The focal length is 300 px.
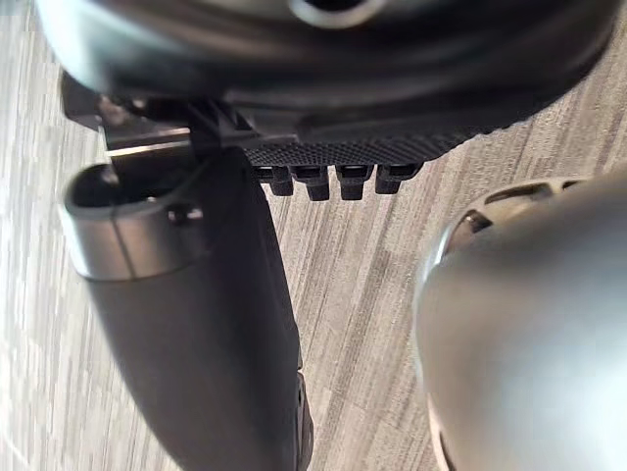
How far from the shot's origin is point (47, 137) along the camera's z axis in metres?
1.137

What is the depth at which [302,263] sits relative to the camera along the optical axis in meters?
0.682

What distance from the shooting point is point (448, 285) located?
0.082m

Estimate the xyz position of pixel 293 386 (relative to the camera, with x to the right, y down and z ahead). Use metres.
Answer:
(-0.006, 0.031, 0.063)

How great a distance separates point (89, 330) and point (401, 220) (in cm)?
118.2

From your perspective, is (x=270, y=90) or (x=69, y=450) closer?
(x=270, y=90)

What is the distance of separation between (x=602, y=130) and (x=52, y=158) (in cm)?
163.0

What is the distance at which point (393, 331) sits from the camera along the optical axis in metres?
0.598

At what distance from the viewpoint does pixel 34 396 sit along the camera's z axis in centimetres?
132.9

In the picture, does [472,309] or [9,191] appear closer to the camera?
[472,309]

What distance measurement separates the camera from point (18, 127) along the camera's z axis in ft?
4.126

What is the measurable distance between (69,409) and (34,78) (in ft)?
4.494

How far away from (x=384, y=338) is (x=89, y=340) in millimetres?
1103

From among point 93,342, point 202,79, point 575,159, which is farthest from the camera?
point 93,342

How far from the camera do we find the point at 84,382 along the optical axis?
1.111 m

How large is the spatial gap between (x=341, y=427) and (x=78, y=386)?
1.109 meters

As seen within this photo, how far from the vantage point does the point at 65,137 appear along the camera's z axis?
3.541 ft

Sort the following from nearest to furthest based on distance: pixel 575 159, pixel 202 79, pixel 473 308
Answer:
pixel 202 79 < pixel 473 308 < pixel 575 159

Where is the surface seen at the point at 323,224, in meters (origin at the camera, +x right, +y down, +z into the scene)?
(0.008, -0.035, 0.652)

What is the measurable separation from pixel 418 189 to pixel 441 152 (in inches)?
19.92

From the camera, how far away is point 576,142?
17.96 inches

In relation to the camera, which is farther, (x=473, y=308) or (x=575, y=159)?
(x=575, y=159)

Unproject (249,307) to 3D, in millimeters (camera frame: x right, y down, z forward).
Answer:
(-12, 12, 50)
